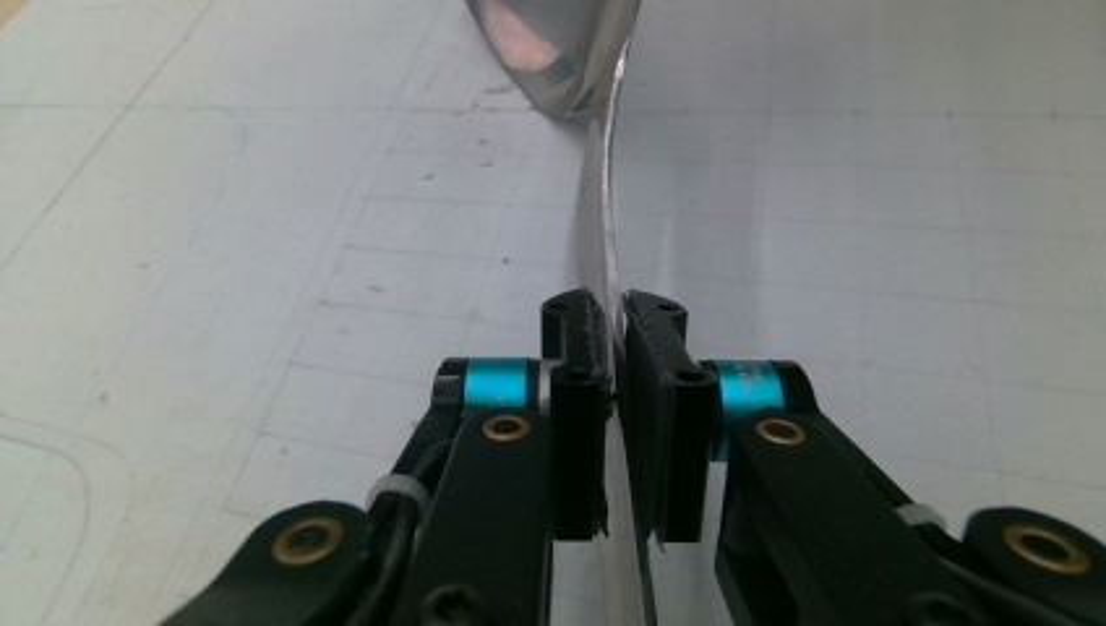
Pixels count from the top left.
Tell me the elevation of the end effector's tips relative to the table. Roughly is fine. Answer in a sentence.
The drop is 25 mm.
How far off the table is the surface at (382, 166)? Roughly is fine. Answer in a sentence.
It's 0 mm up.
